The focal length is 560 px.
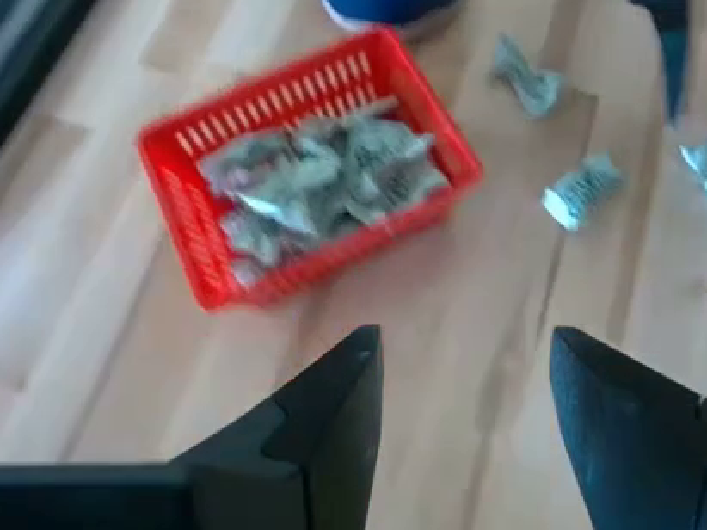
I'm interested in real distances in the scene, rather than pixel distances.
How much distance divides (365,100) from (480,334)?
0.160 m

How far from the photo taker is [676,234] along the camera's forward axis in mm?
302

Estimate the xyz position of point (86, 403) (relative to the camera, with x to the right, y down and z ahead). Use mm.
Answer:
(-144, 75, 322)

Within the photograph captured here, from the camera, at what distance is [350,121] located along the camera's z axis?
321 mm

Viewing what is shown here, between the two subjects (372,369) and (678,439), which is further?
(372,369)

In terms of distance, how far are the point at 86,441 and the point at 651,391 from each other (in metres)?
0.313

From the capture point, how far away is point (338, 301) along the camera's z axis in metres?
0.319

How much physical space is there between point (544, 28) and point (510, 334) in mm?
212

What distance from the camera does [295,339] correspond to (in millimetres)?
316

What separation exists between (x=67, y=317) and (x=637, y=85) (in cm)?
37.5

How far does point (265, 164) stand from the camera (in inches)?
13.13

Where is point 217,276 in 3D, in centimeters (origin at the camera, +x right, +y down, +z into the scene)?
(-6.9, 0.6, 29.7)

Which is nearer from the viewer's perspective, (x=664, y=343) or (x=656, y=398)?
(x=656, y=398)

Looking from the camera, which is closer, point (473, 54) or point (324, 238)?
point (324, 238)

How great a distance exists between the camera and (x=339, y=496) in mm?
72

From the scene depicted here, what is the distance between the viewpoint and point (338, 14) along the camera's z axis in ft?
1.200

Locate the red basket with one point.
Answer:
(307, 188)

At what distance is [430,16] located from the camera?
35.1 cm
